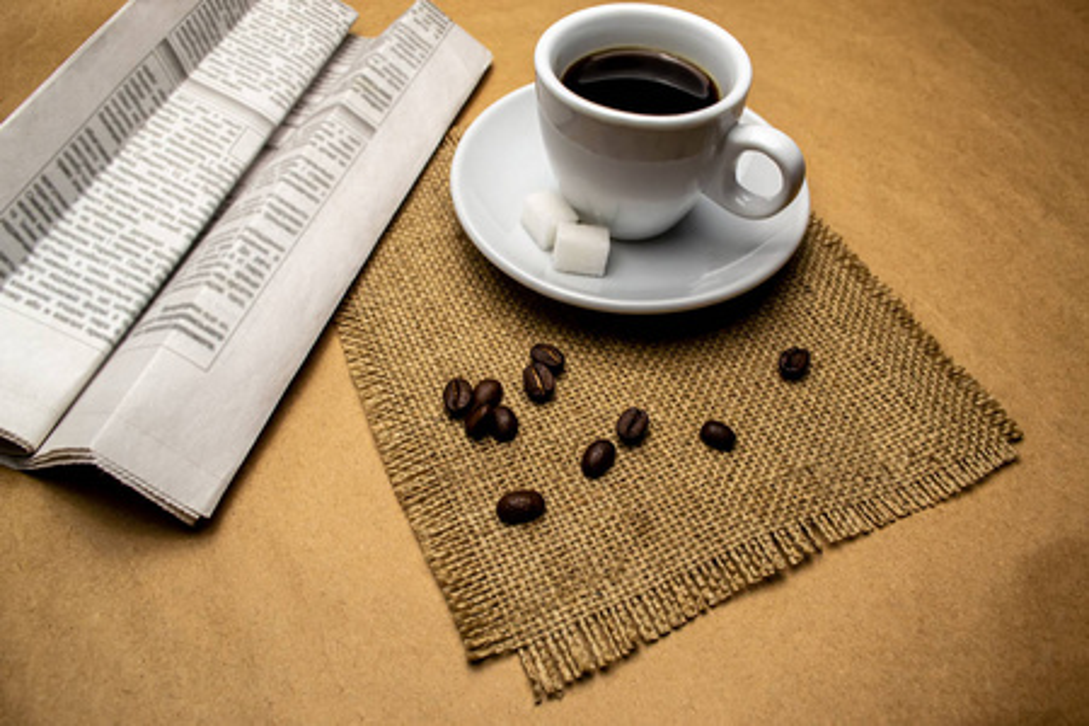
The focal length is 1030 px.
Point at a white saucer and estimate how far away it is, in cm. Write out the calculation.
Pixel: (632, 267)
Edges: (451, 182), (778, 269)
Size in pixels = √((778 − 451)² + (269 − 182)²) = 338 px
Actual size ≈ 13.2 cm
Distance from the camera = focal length × actual size / size in pixels = 1030 × 13.2 / 338 = 40.2 cm
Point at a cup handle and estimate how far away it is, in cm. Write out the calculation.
Pixel: (729, 170)
Edges: (715, 202), (794, 143)
Size in pixels = √((794 − 715)² + (202 − 143)²) = 99 px
Actual size ≈ 3.7 cm
Distance from the camera = focal length × actual size / size in pixels = 1030 × 3.7 / 99 = 38.5 cm
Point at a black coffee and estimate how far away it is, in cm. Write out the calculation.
Pixel: (642, 81)
Edges: (565, 73), (719, 93)
Size in pixels = √((719 − 565)² + (93 − 73)²) = 155 px
Actual size ≈ 6.0 cm
Distance from the camera = focal length × actual size / size in pixels = 1030 × 6.0 / 155 = 39.9 cm
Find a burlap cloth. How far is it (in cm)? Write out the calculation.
Pixel: (666, 482)
Edges: (376, 434), (1015, 439)
Size in pixels = √((1015 − 376)² + (439 − 434)²) = 639 px
Actual size ≈ 22.8 cm
Distance from the camera = focal length × actual size / size in pixels = 1030 × 22.8 / 639 = 36.8 cm
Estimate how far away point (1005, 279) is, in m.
0.422
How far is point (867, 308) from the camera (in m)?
0.402
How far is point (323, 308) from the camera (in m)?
0.395
